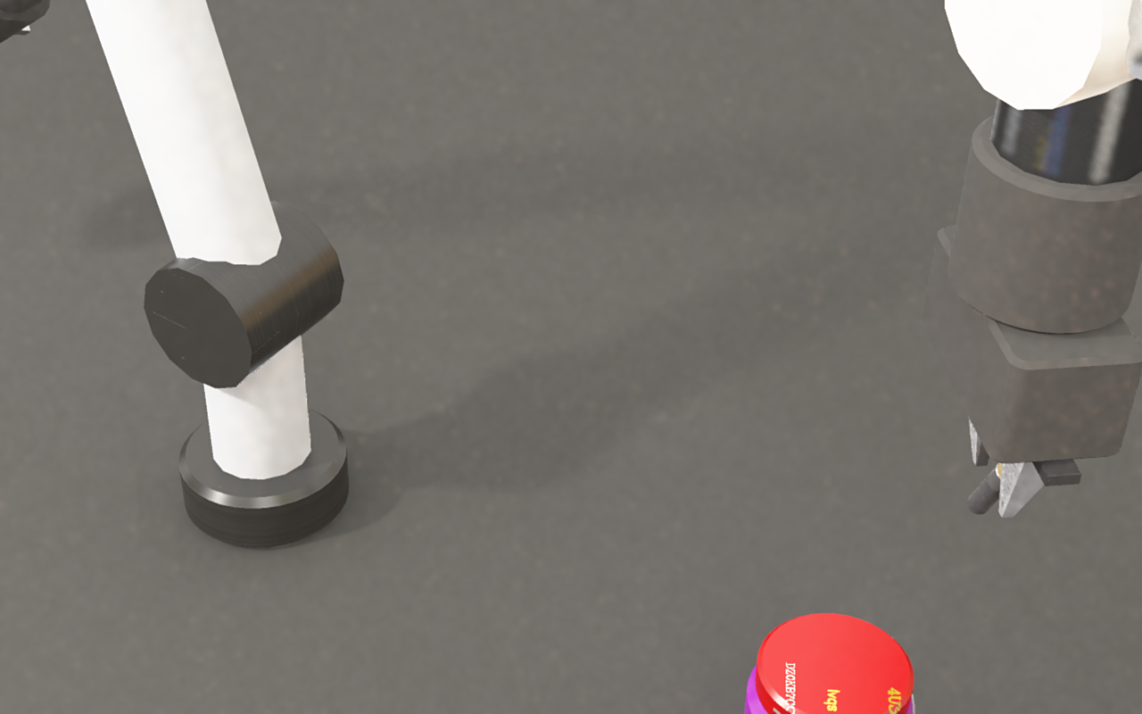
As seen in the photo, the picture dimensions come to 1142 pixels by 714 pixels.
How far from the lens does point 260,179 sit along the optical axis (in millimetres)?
850

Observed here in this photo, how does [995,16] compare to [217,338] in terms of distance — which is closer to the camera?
[995,16]

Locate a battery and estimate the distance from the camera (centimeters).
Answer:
(986, 493), 77.6 centimeters

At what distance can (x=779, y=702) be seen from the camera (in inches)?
27.92

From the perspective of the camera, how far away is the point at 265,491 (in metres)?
0.912

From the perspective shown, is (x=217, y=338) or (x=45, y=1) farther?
(x=45, y=1)

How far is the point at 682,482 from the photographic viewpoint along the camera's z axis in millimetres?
979

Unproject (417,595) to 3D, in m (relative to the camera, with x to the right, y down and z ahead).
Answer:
(-0.080, 0.124, 0.901)

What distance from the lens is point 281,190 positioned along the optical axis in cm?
123.0

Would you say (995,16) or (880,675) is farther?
(880,675)

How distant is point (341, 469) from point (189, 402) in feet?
0.470

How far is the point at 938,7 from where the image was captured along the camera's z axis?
1.500 m

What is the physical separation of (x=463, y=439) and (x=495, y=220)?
9.55 inches

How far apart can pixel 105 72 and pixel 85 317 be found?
13.52 inches

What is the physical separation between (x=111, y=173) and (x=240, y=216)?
44.4cm

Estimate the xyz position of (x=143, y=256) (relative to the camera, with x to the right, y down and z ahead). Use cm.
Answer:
(-28.6, -6.7, 115.7)

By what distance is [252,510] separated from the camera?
0.908 metres

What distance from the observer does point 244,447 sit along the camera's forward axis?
2.978ft
